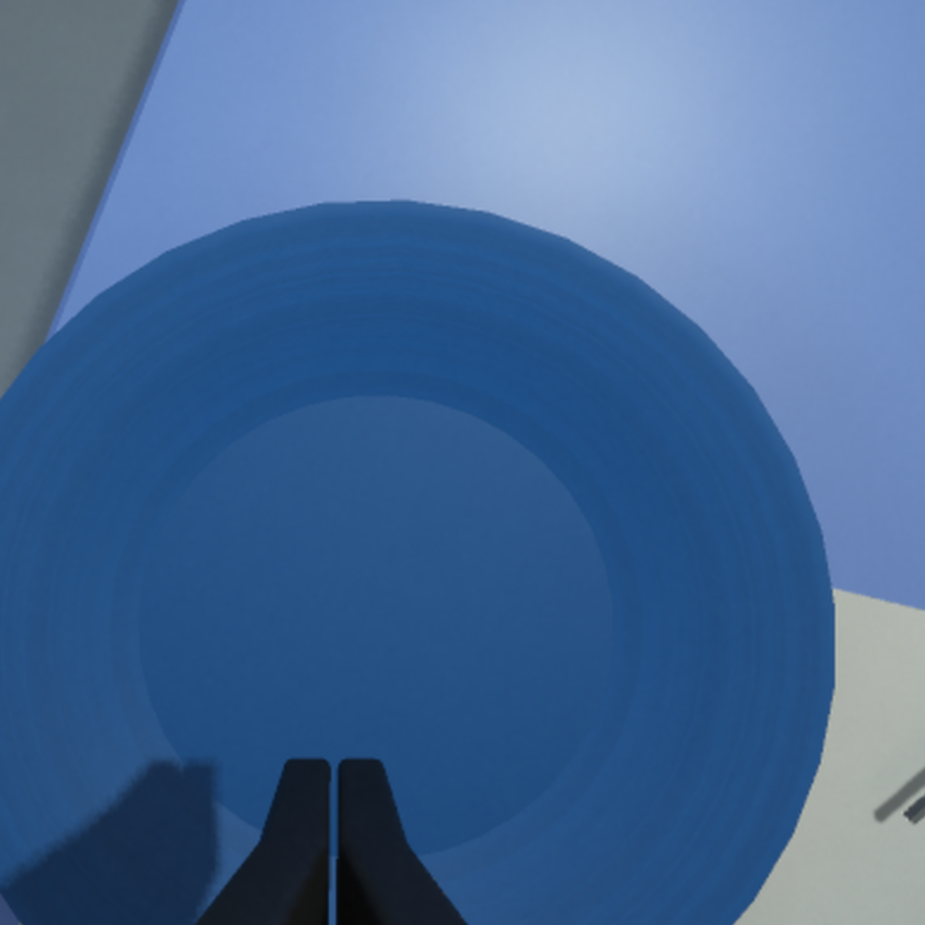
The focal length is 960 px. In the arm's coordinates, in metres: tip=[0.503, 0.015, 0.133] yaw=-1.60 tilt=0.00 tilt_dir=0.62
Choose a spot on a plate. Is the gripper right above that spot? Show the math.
Plate: pixel (386, 585)
Spot straight below the gripper: (336, 622)
Error right in the image ≈ 0.012 m
Error up in the image ≈ 0.009 m
Image right, in the arm's axes = (cos(yaw), sin(yaw)) = (cos(-1.60), sin(-1.60)) = (-0.029, -1.000)
Image up, in the arm's axes = (-sin(yaw), cos(yaw)) = (1.000, -0.029)
Move = error right × image right + error up × image up = 0.012 × (-0.029, -1.000) + 0.009 × (1.000, -0.029) = (0.009, -0.012) m
New position = tip + move = (0.503, 0.015) + (0.009, -0.012) = (0.512, 0.003) m
Length of the move = √(0.009² + (-0.012)²) = 0.015 m
Lined up (within 0.02 m)? 0.015 < 0.02, so yes
